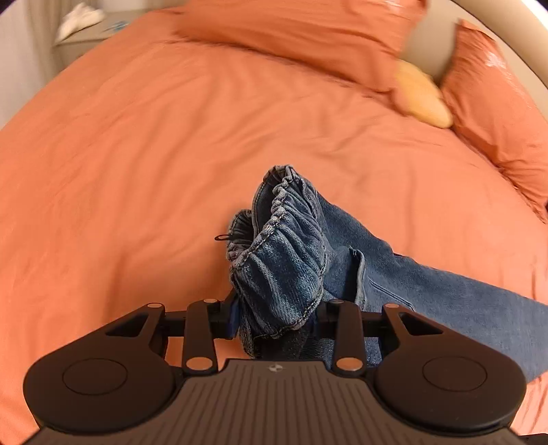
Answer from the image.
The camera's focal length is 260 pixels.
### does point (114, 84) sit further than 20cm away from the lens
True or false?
True.

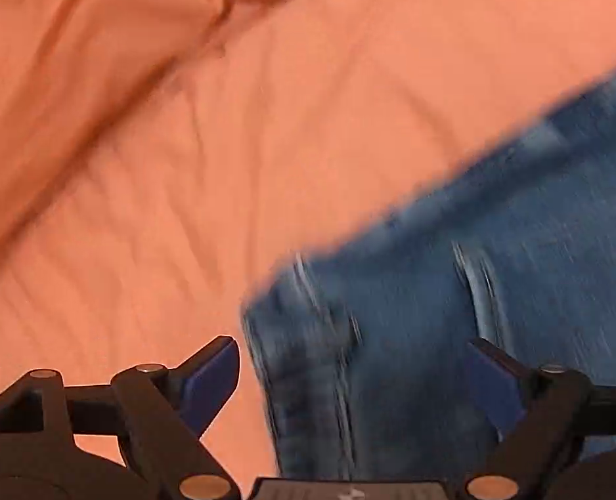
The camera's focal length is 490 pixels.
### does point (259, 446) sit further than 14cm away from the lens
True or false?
True.

